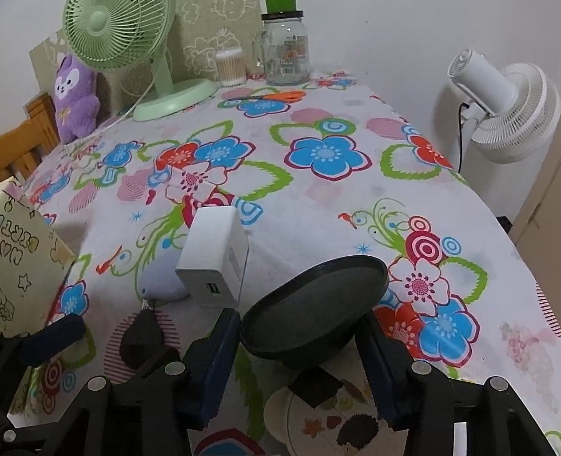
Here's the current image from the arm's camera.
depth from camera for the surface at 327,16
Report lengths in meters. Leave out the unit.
0.457

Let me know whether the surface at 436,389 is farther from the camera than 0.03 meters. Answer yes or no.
Yes.

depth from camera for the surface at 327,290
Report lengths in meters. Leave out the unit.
0.122

